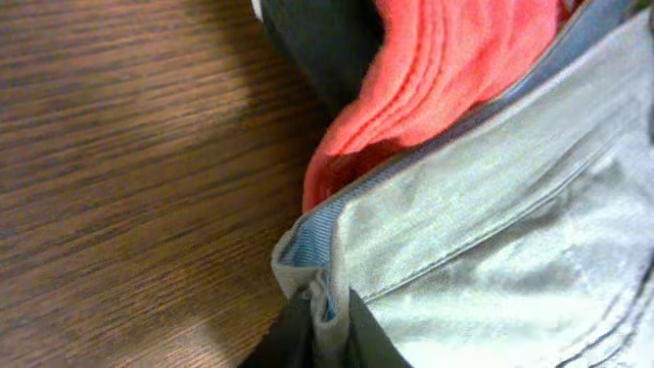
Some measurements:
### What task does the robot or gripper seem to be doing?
Handling or sorting clothes

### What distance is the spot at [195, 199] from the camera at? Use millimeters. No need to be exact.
96

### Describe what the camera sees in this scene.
Several pieces of fabric lie on a brown wood-grain surface. A pale grey-blue piece with stitched seams fills the lower right, with a coral-red piece and a dark piece beyond it. Dark, blurry shapes, likely gripper fingers, are at the bottom edge by a bunched part of the pale fabric.

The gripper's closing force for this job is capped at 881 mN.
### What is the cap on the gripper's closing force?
881 mN

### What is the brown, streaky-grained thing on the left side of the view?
A wooden surface, such as a tabletop

